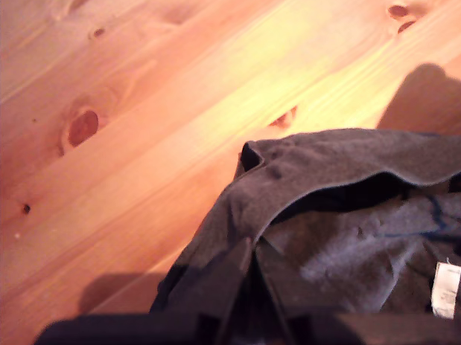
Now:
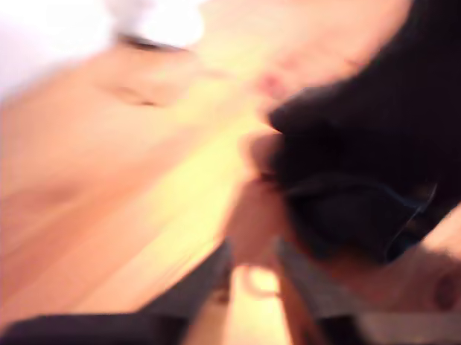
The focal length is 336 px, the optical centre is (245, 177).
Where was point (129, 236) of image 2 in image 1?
[232, 68]
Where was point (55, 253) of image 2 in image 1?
[160, 78]
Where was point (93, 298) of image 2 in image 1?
[197, 124]
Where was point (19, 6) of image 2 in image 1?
out of view
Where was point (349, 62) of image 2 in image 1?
out of view
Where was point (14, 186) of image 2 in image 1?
[116, 9]
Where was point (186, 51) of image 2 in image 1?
out of view
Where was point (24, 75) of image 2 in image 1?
out of view
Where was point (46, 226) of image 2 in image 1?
[150, 51]
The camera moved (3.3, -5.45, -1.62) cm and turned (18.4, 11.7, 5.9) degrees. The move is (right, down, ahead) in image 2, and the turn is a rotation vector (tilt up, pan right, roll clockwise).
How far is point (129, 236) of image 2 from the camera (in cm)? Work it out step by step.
In image 1: (232, 68)
Lens distortion: small
Without the rotation = (232, 68) rotated by (-18.4, -11.7, -5.9) degrees = (158, 183)
Parallax in y = 183 − 236 = -53 px
Pixels from centre = 183 − 177 = 6 px
Depth = (focal length × move down − pixels from centre × move ahead) / parallax = (336 × (-5.45) − 6 × (-1.62)) / (-53) = (-1831.2 − (-9.72)) / (-53) = -1821.48 / (-53) = 34.4 cm
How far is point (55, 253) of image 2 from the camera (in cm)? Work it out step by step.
In image 1: (160, 78)
Lens distortion: small
Without the rotation = (160, 78) rotated by (-18.4, -11.7, -5.9) degrees = (82, 199)
Parallax in y = 199 − 253 = -54 px
Pixels from centre = 199 − 177 = 22 px
Depth = (focal length × move down − pixels from centre × move ahead) / parallax = (336 × (-5.45) − 22 × (-1.62)) / (-54) = (-1831.2 − (-35.64)) / (-54) = -1795.56 / (-54) = 33.3 cm
